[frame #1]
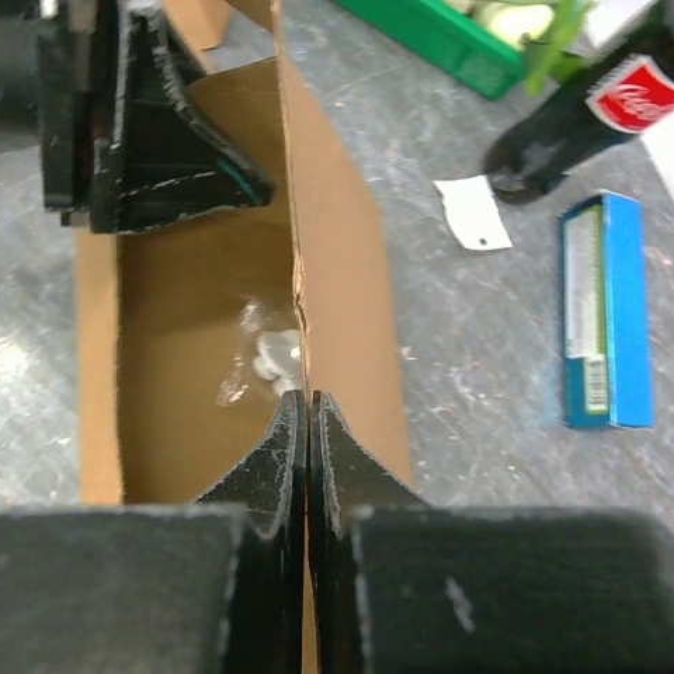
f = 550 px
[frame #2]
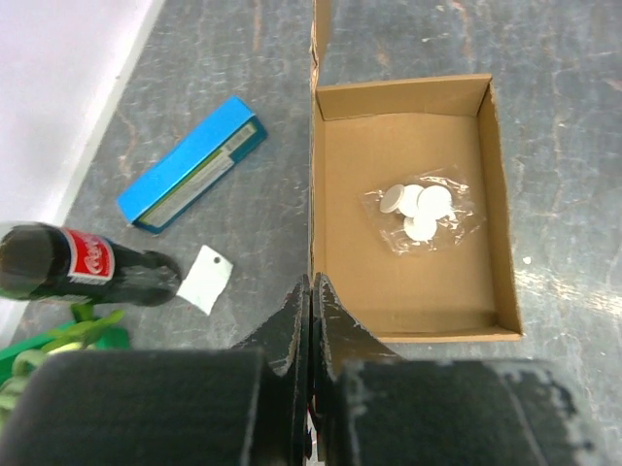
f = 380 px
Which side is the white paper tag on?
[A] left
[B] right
A
